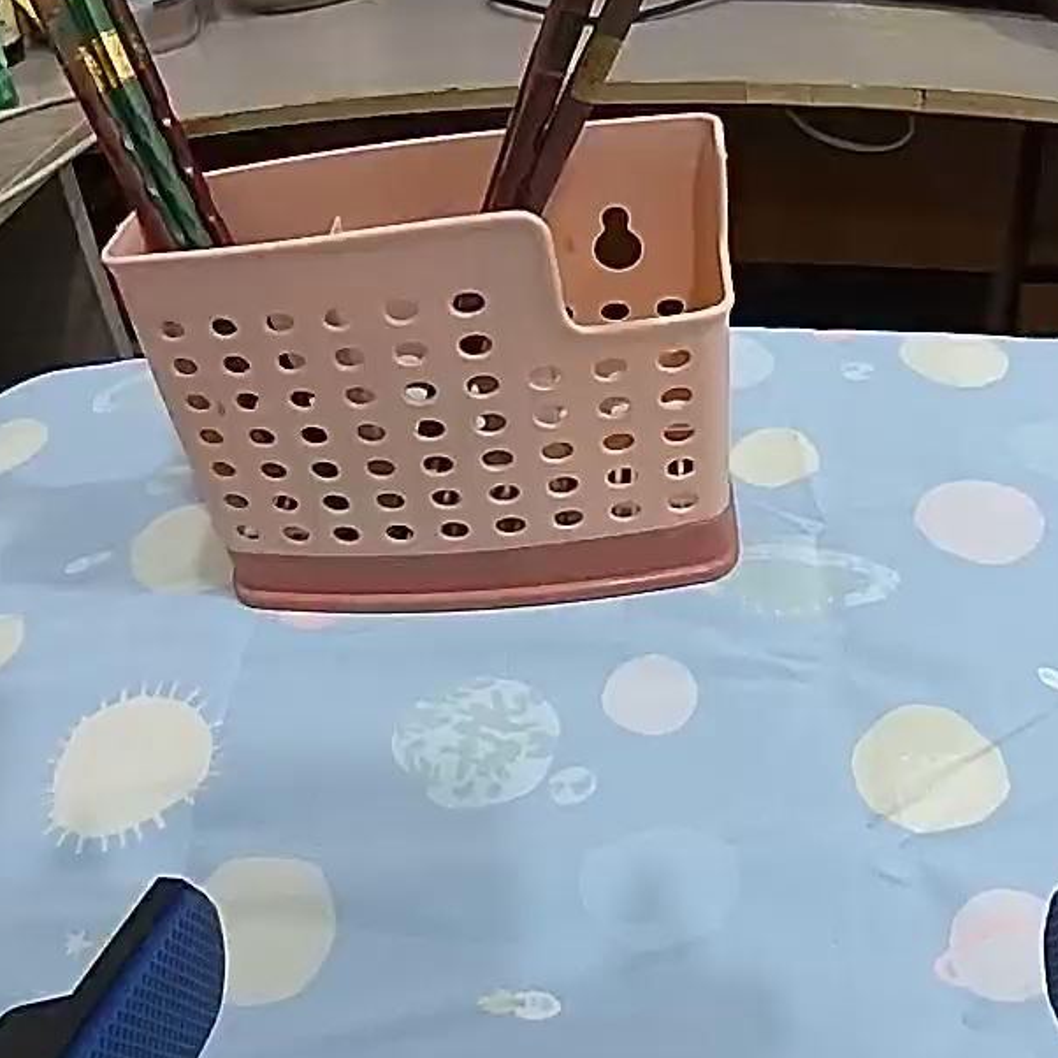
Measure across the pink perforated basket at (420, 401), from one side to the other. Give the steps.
Real size ≈ 15.9 cm
Edges: (408, 141), (458, 608)
Size in pixels = sqrt((458 - 408)^2 + (608 - 141)^2) = 470 px
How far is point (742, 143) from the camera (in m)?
0.749
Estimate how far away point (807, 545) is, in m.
0.386
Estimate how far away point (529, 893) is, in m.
0.295
